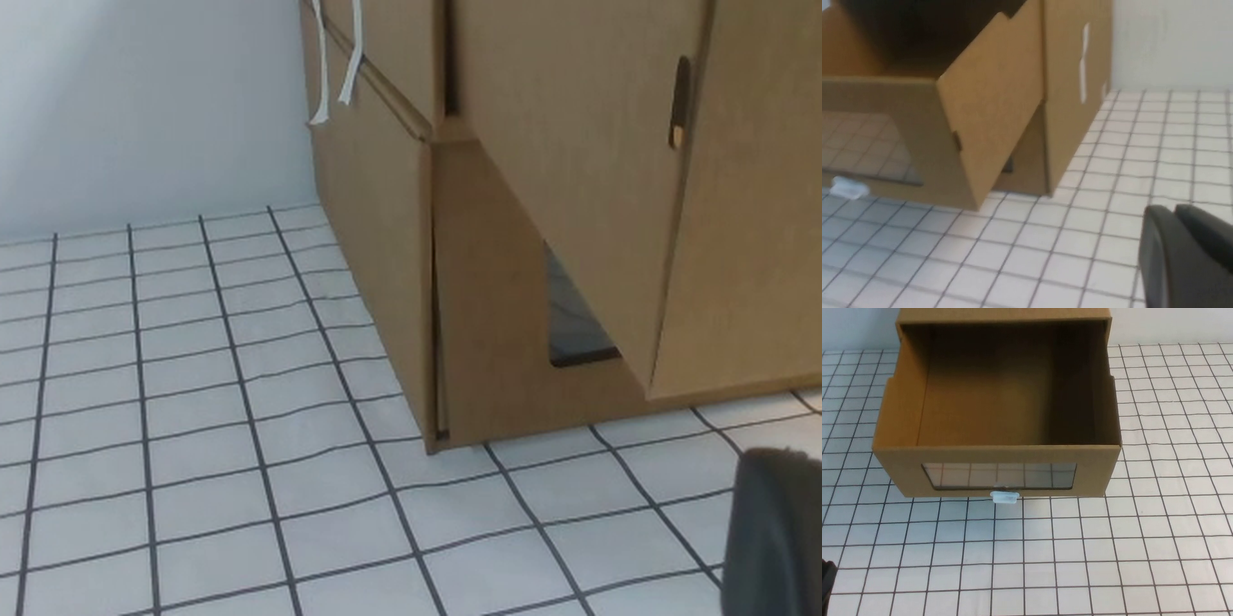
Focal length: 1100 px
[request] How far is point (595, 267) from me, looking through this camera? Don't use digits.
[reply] Twenty-seven centimetres
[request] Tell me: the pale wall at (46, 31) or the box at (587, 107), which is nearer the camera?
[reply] The box
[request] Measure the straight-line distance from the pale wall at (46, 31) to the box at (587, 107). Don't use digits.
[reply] Forty-five centimetres
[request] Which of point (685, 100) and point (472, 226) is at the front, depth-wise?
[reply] Point (685, 100)
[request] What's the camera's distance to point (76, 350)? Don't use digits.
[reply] Fifty-four centimetres
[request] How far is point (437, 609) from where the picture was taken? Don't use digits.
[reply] Thirty-five centimetres
